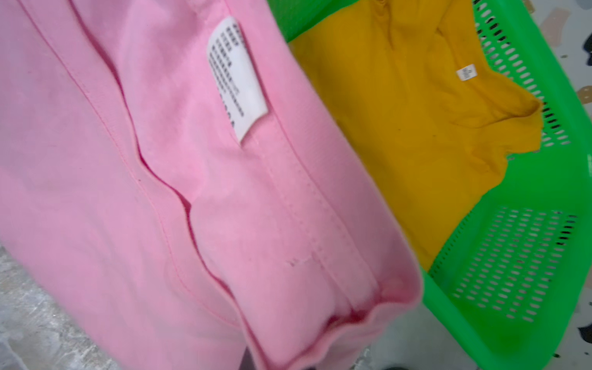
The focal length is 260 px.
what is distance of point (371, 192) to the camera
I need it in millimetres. 81 millimetres from the camera.
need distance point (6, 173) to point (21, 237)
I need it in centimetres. It comes to 4.9 centimetres.
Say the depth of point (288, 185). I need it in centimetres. About 8.0 centimetres.
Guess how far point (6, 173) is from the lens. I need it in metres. Looks like 0.136 metres.
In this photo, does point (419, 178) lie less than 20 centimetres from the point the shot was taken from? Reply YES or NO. NO
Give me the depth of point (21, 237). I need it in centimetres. 15.9 centimetres.
